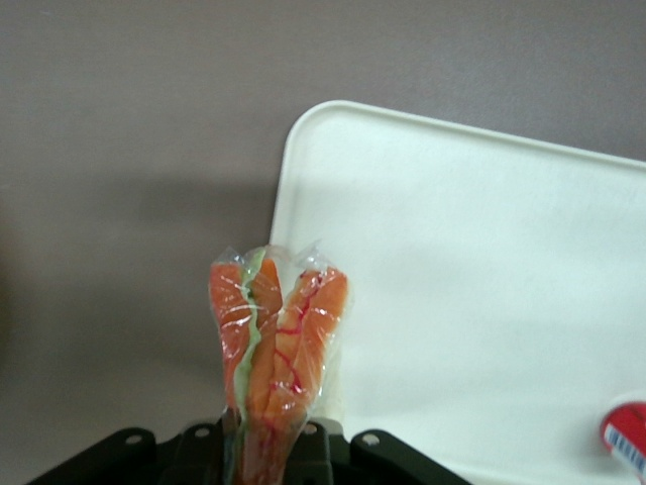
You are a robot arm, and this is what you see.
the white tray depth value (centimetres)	28.9
